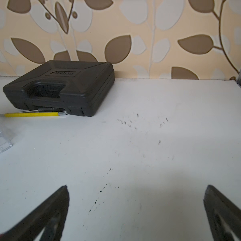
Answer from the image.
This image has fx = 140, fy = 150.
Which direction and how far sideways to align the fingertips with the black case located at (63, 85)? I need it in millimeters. Left 177 mm.
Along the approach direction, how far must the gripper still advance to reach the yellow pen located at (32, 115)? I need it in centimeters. 24.4 cm.
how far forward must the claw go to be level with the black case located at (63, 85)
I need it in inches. 10.6 in.
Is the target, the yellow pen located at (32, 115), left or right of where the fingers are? Left.
